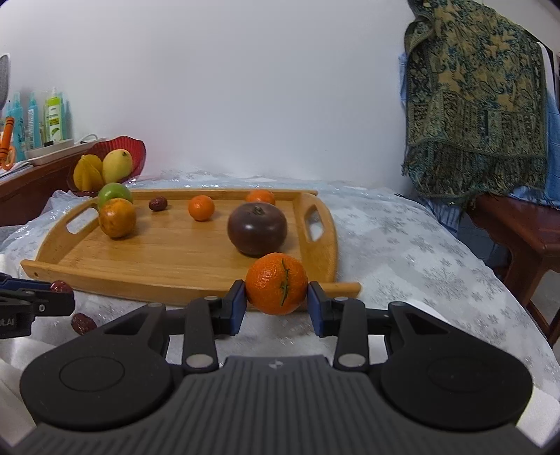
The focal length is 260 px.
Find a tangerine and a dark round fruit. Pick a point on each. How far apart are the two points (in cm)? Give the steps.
Tangerine: at (277, 278), depth ≈ 13.4 cm
Dark round fruit: at (257, 226), depth ≈ 26.0 cm
Gap across the image ≈ 3.2 cm
Depth gap = 26.0 - 13.4 = 12.6 cm
Total distance = √(gap across the image² + depth gap²) = √(3.2² + 12.6²) = 13.0 cm
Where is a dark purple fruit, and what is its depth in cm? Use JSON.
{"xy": [82, 324], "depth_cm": 16.4}
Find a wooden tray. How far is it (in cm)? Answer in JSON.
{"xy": [175, 259], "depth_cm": 26.5}
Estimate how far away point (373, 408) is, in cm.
4.0
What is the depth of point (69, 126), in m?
0.674
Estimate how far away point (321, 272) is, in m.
0.231
